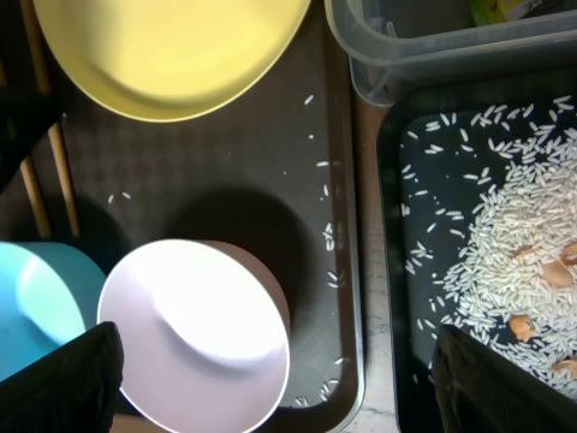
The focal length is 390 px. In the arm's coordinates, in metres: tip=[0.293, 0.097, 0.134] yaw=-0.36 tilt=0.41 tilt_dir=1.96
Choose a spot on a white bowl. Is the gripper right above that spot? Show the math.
White bowl: at (195, 304)
Spot straight below the gripper: (341, 243)
Gap right in the picture: about -0.096 m
Gap up in the picture: about -0.048 m
Picture right, in the arm's axes = (cos(yaw), sin(yaw)) = (cos(-0.36), sin(-0.36)) = (0.936, -0.352)
Picture up, in the arm's axes = (-sin(yaw), cos(yaw)) = (0.352, 0.936)
Move = gap right * picture right + gap up * picture up = -0.096 * (0.936, -0.352) + (-0.048) * (0.352, 0.936) = (-0.107, -0.011) m
Target = tip + move = (0.293, 0.097) + (-0.107, -0.011) = (0.186, 0.086) m
Length of the move = sqrt((-0.107)^2 + (-0.011)^2) = 0.108 m
Lined up (within 0.02 m)? 0.108 >= 0.02, so no
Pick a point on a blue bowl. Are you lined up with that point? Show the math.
Blue bowl: at (27, 286)
Spot straight below the gripper: (341, 243)
Gap right in the picture: about -0.236 m
Gap up in the picture: about -0.047 m
Picture right, in the arm's axes = (cos(yaw), sin(yaw)) = (cos(-0.36), sin(-0.36)) = (0.936, -0.352)
Picture up, in the arm's axes = (-sin(yaw), cos(yaw)) = (0.352, 0.936)
Move = gap right * picture right + gap up * picture up = -0.236 * (0.936, -0.352) + (-0.047) * (0.352, 0.936) = (-0.237, 0.039) m
Target = tip + move = (0.293, 0.097) + (-0.237, 0.039) = (0.056, 0.136) m
Length of the move = sqrt((-0.237)^2 + 0.039^2) = 0.240 m
Lined up (within 0.02 m)? 0.240 >= 0.02, so no
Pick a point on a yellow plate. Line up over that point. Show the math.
Yellow plate: at (162, 58)
Spot straight below the gripper: (341, 243)
Gap right in the picture: about -0.112 m
Gap up in the picture: about 0.111 m
Picture right, in the arm's axes = (cos(yaw), sin(yaw)) = (cos(-0.36), sin(-0.36)) = (0.936, -0.352)
Picture up, in the arm's axes = (-sin(yaw), cos(yaw)) = (0.352, 0.936)
Move = gap right * picture right + gap up * picture up = -0.112 * (0.936, -0.352) + 0.111 * (0.352, 0.936) = (-0.066, 0.143) m
Target = tip + move = (0.293, 0.097) + (-0.066, 0.143) = (0.227, 0.240) m
Length of the move = sqrt((-0.066)^2 + 0.143^2) = 0.157 m
Lined up before the move (within 0.02 m)? 0.157 >= 0.02, so no
